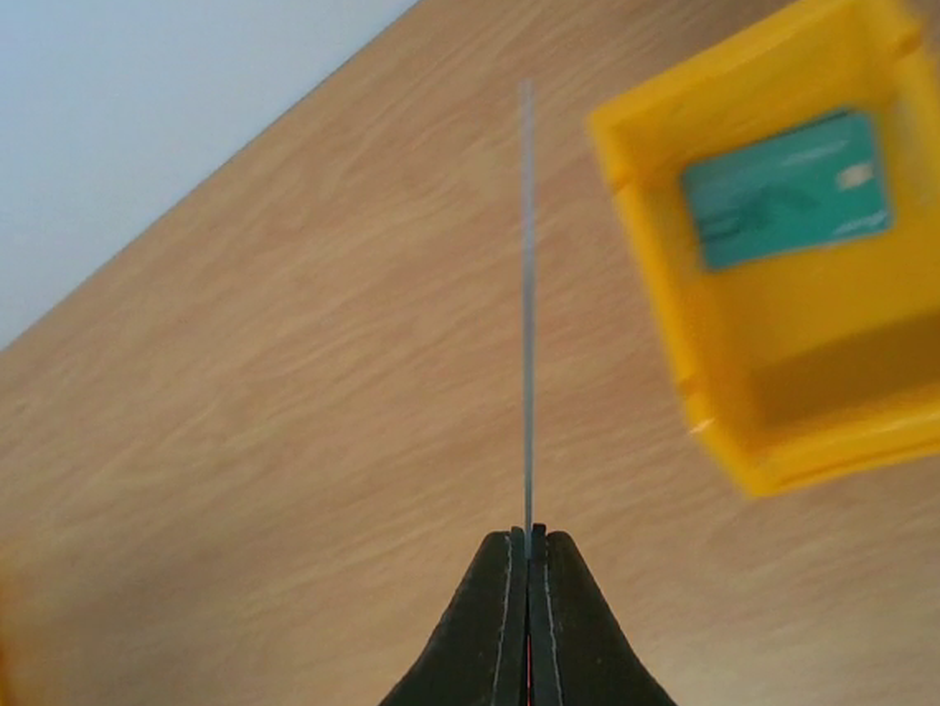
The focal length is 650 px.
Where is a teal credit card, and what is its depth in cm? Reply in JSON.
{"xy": [803, 188], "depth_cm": 30.1}
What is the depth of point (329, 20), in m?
0.40
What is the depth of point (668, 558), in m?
0.34
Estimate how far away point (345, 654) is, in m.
0.44
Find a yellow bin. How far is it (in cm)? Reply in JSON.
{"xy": [896, 345], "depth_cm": 28.8}
